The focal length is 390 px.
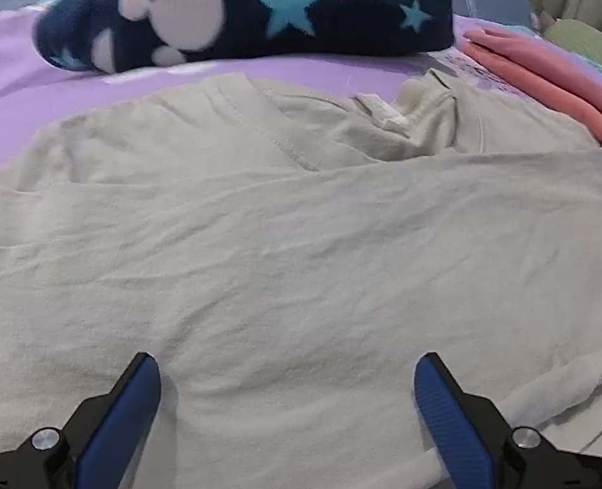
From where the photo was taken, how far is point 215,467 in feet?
0.300

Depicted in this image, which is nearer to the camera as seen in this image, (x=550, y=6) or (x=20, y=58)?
(x=20, y=58)

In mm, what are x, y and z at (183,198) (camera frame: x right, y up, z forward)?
(-48, 19, 155)

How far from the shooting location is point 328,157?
0.604 ft

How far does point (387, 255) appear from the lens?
0.153 m

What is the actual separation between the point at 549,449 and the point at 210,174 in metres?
0.157

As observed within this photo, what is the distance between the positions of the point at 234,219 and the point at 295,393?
7.2 cm

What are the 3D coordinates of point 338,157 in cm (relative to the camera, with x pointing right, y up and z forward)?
(1.8, 4.2, 18.6)

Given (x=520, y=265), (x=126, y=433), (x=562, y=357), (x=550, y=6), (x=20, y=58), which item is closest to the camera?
(x=126, y=433)

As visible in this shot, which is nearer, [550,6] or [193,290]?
[193,290]

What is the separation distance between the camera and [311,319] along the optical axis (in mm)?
128

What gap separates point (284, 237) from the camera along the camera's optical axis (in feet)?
0.487

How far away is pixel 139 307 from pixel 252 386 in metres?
0.045

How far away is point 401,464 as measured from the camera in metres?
0.098

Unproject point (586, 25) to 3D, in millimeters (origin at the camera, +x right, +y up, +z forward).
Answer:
(899, 694, 843)

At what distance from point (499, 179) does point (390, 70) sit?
12.8 centimetres

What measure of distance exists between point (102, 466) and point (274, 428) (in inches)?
1.97

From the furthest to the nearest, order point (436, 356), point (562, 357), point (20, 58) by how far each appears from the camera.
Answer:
point (20, 58) → point (562, 357) → point (436, 356)

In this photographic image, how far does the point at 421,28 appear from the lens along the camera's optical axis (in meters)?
0.270

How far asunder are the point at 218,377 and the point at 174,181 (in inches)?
3.50

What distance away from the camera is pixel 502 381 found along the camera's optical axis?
0.122 metres

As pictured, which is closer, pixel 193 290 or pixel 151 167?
pixel 193 290

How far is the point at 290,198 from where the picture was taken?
162 millimetres
